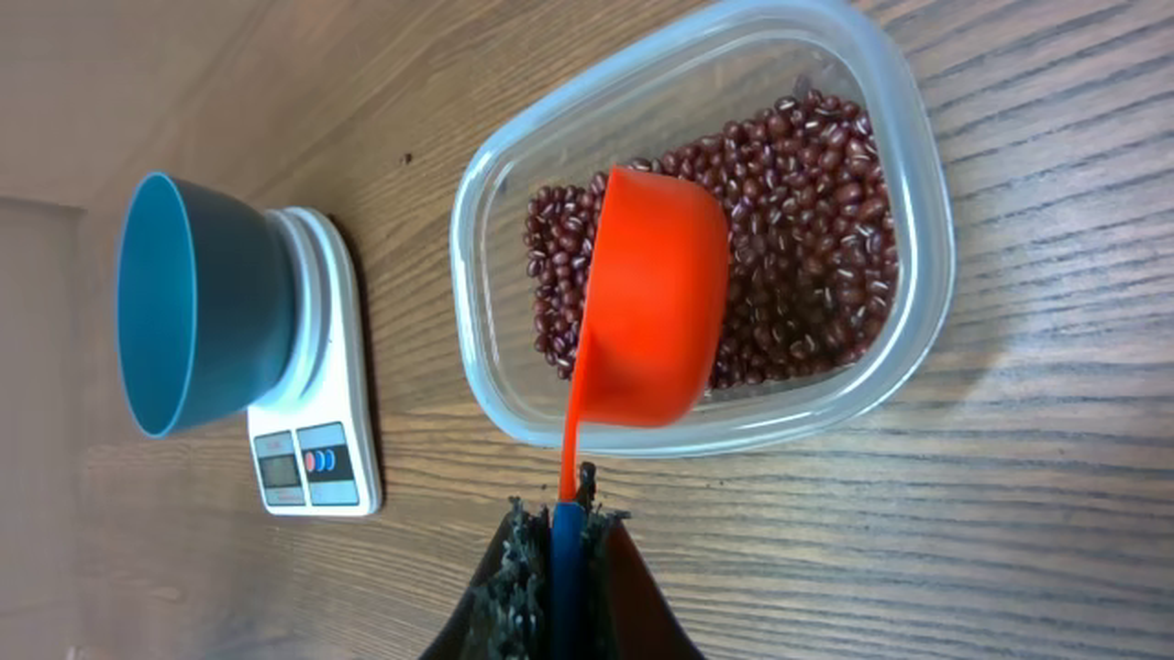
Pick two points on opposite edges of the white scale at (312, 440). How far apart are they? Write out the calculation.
Physical size: about 21.0 cm
Edges: (285, 210), (321, 514)
Size in the image = sqrt((321 - 285)^2 + (514 - 210)^2) = 306 px
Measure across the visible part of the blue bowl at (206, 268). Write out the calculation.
Physical size: about 13.8 cm
Edges: (200, 422), (211, 192)
Size in the image = sqrt((211 - 200)^2 + (422 - 192)^2) = 230 px
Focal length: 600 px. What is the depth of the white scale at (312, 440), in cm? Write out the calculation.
Depth = focal length * physical size / size in the image = 600 * 21.0 / 306 = 41.2 cm
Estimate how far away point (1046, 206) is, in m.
0.173
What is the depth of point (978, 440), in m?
0.182
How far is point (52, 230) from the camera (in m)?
0.957
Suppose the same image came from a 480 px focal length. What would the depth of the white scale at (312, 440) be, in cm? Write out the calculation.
Depth = focal length * physical size / size in the image = 480 * 21.0 / 306 = 32.9 cm
